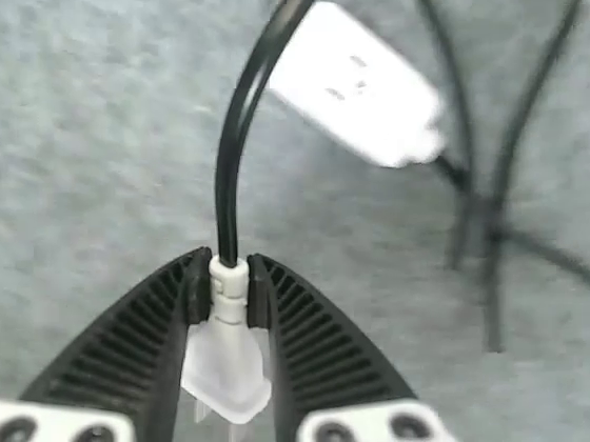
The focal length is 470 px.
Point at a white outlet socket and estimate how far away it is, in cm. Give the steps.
Location: (358, 84)
Edge pixels: (333, 137), (395, 53)
Apparent size = √((395 - 333)² + (137 - 53)²) = 104 px
Real size ≈ 3.2 cm
Distance = focal length · real size / apparent size = 470 · 3.2 / 104 = 14.5 cm
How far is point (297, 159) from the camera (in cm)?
16.7
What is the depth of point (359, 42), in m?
0.143
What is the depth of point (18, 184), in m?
0.158
